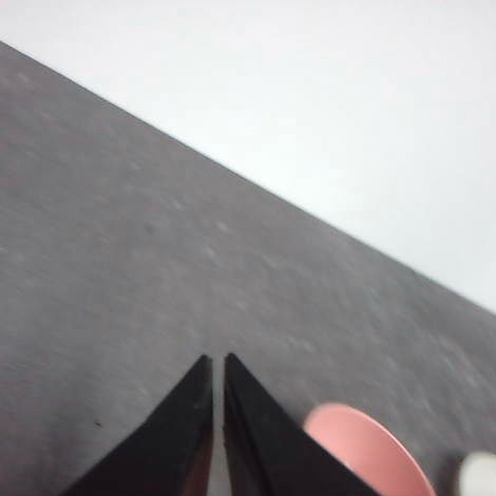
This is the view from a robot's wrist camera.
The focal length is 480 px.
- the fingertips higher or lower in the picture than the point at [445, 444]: Higher.
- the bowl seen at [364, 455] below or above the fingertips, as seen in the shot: Below.
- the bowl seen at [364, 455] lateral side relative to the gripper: Right.
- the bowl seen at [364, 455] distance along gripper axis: 19.3 cm.
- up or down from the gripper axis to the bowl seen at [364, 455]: Down.
